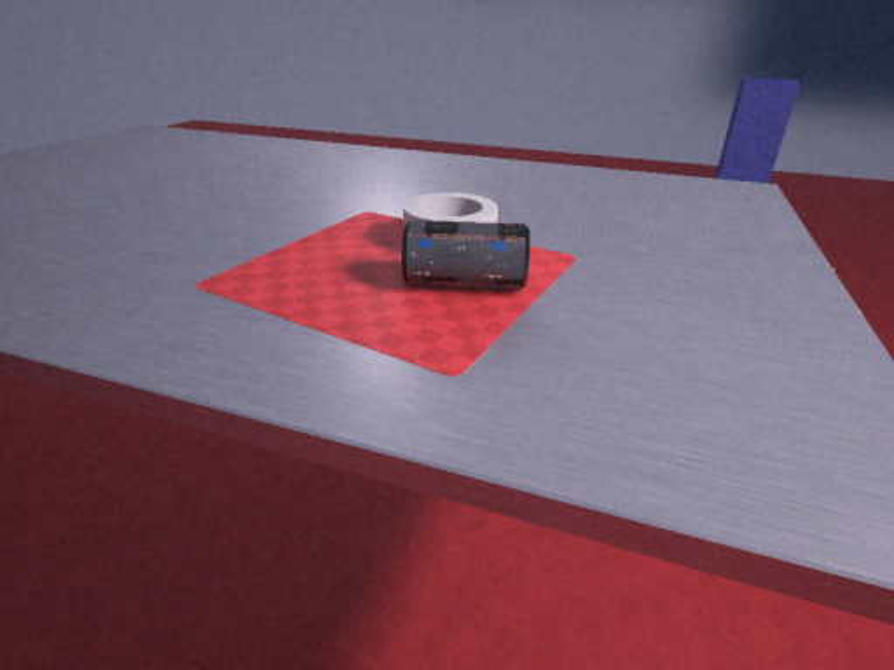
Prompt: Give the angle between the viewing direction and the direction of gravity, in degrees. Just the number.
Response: 59

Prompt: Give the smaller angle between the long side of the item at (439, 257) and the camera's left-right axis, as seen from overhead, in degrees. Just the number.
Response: 4

